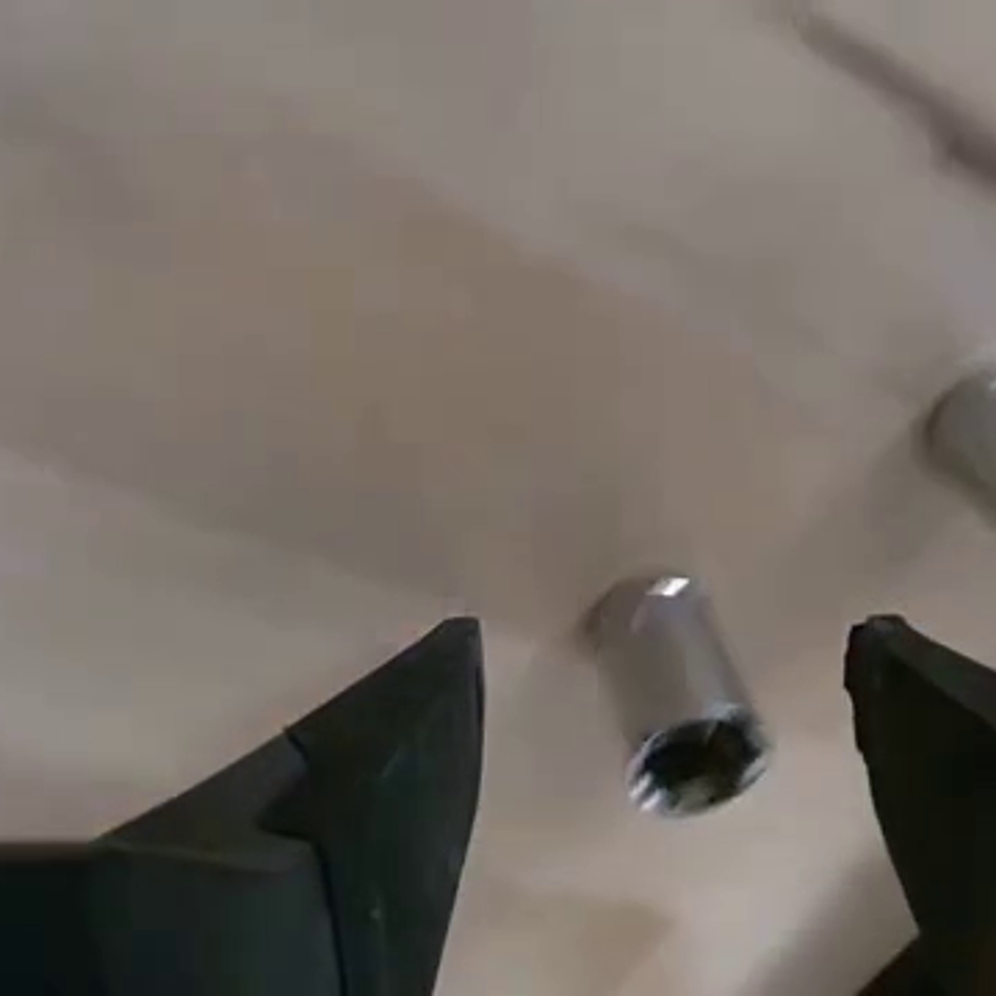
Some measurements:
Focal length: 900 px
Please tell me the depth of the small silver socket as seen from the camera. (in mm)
110 mm
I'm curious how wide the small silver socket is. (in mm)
16 mm
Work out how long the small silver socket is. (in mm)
32 mm
